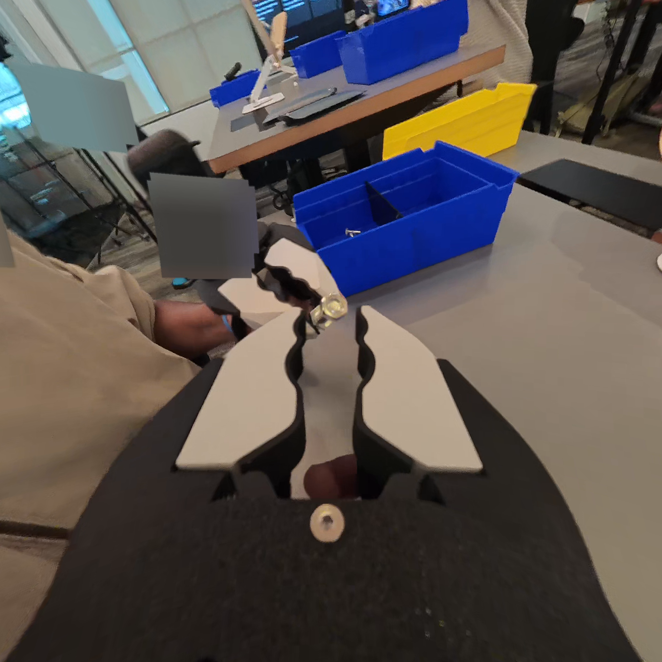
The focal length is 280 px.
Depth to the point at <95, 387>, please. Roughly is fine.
26 cm
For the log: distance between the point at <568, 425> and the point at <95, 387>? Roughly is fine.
44 cm
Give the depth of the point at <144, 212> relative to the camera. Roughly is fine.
357 cm
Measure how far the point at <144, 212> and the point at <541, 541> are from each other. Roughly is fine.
455 cm
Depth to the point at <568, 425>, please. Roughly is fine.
25 cm
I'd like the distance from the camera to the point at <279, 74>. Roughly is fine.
176 cm
